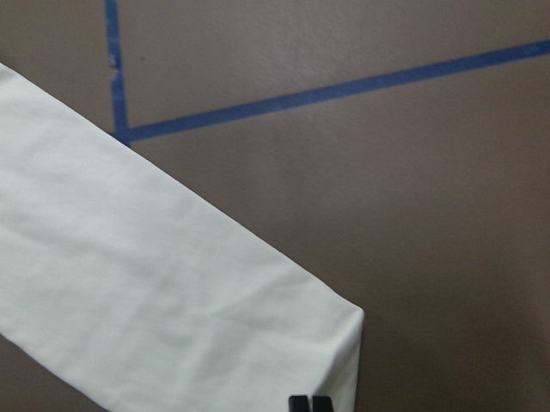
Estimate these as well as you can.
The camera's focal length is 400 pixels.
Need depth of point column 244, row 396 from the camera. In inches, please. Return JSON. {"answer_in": 8.9}
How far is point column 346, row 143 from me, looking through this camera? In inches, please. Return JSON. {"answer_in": 10.1}
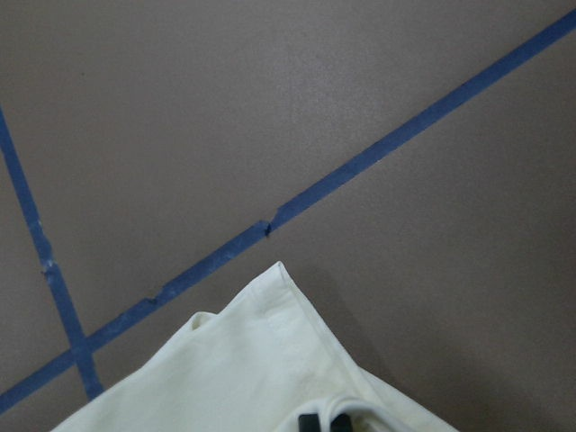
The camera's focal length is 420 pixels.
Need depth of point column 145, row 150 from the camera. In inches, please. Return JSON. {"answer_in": 10.8}
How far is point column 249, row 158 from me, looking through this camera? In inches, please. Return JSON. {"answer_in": 10.0}
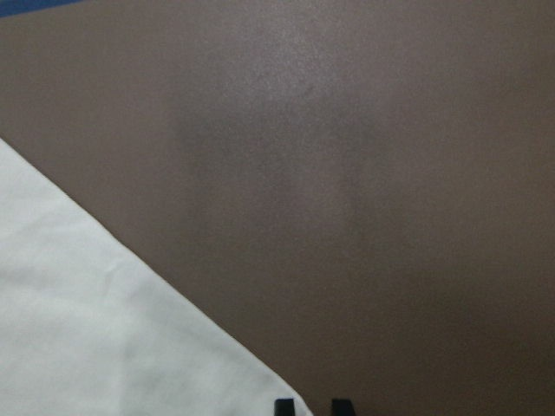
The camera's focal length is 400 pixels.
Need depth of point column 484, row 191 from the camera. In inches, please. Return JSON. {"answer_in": 6.5}
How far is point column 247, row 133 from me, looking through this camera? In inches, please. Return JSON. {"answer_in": 7.1}
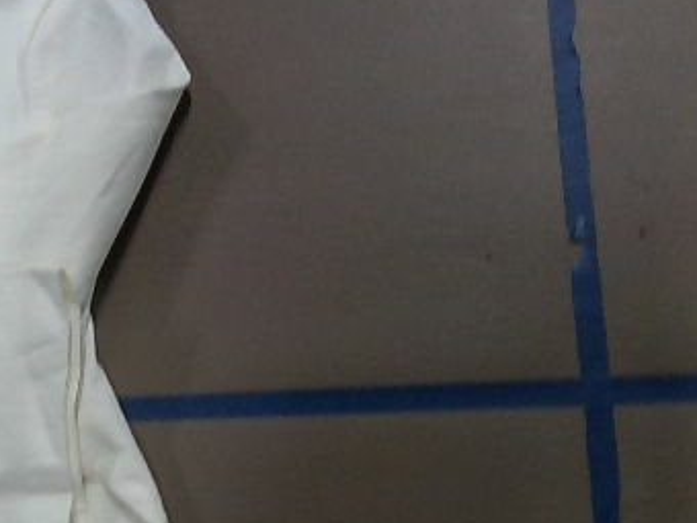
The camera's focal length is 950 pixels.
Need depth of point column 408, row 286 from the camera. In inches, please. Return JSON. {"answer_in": 14.2}
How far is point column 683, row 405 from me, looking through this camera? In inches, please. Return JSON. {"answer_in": 13.4}
